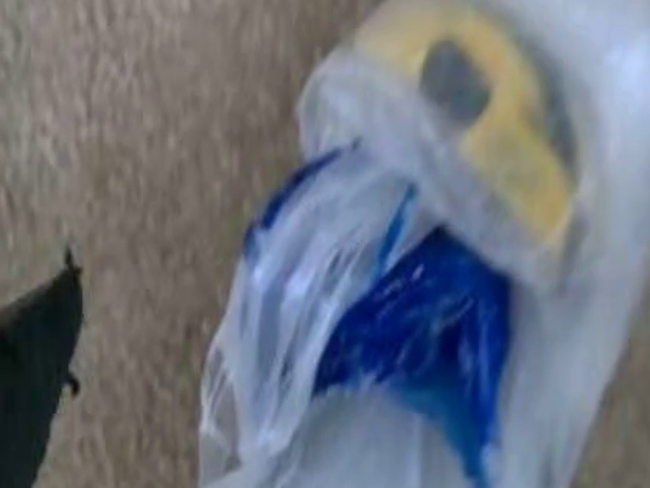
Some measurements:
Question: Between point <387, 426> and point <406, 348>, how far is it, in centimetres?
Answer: 1.7 cm

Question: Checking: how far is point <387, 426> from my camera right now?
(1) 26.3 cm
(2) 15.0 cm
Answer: 2

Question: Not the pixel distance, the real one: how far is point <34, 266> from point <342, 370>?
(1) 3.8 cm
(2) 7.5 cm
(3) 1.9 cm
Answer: 2

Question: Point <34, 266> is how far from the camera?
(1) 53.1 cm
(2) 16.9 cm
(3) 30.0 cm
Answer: 2

